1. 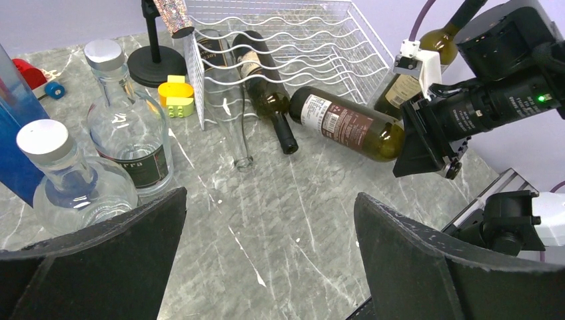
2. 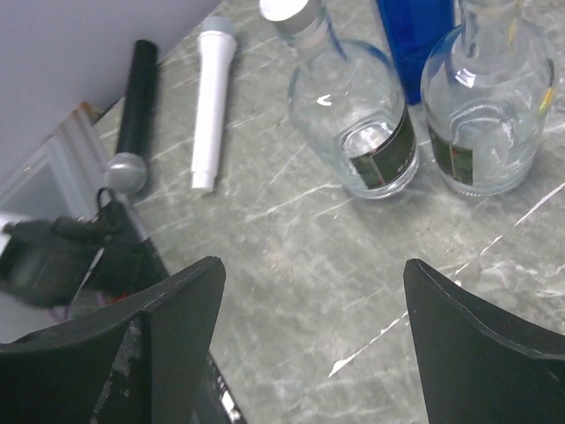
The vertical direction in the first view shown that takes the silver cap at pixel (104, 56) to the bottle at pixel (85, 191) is down.
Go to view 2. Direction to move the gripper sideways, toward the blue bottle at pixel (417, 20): right.
